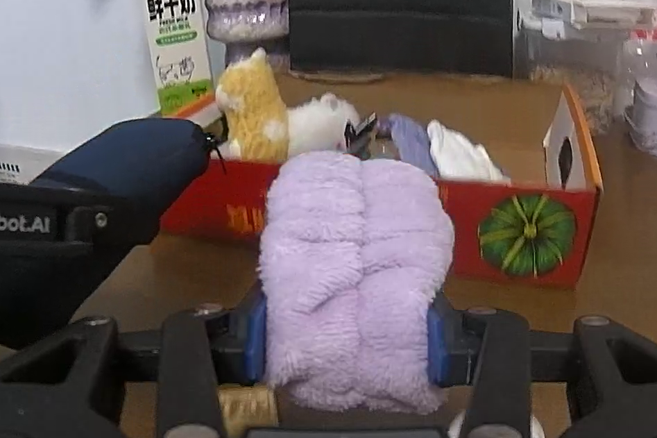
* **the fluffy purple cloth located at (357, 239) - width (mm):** 43
